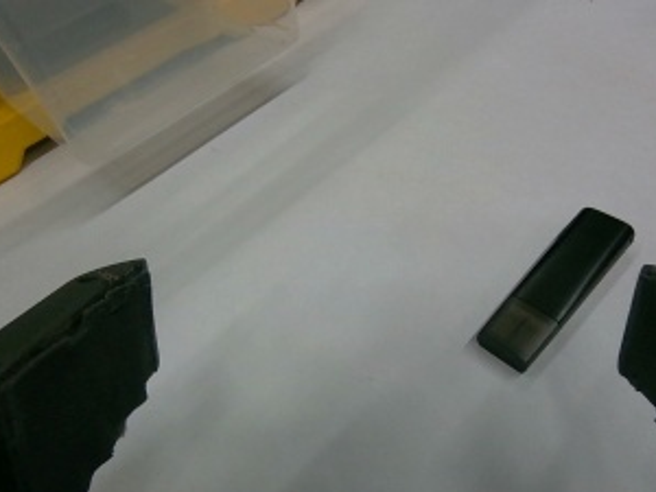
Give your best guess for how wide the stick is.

The width of the stick is 17 mm.

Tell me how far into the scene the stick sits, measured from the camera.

In camera coordinates, the stick has a depth of 141 mm.

